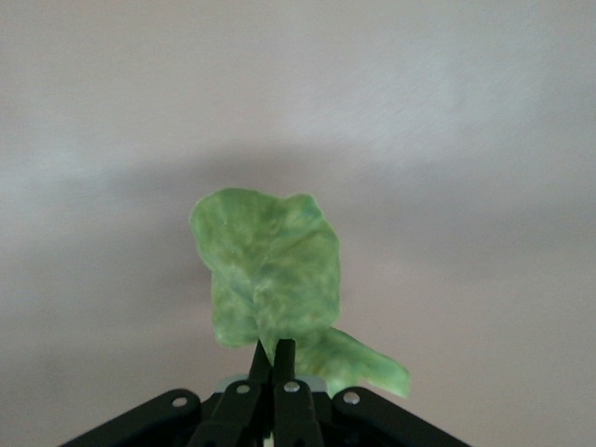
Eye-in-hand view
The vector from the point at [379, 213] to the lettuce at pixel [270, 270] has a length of 18 cm.
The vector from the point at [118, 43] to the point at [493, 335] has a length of 42 cm.
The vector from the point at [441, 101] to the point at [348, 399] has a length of 26 cm.
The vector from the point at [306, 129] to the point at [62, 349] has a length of 32 cm.
